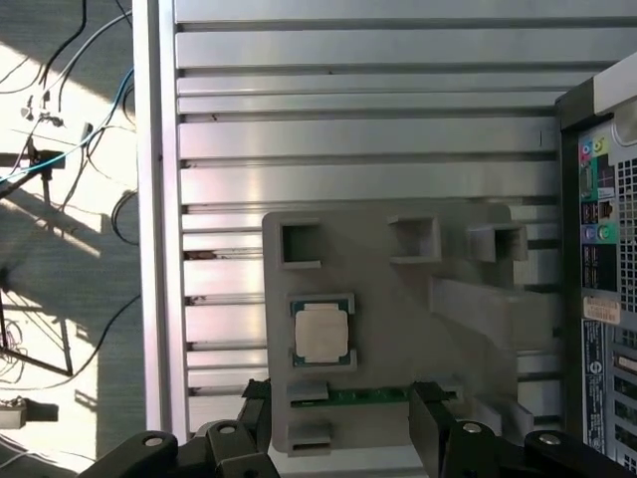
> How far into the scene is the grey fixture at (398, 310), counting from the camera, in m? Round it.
0.34m
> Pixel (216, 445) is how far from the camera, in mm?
96mm
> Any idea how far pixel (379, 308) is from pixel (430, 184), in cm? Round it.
12cm
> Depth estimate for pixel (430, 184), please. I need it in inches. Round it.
14in
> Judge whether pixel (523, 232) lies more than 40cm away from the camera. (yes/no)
no
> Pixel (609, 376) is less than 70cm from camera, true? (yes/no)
yes
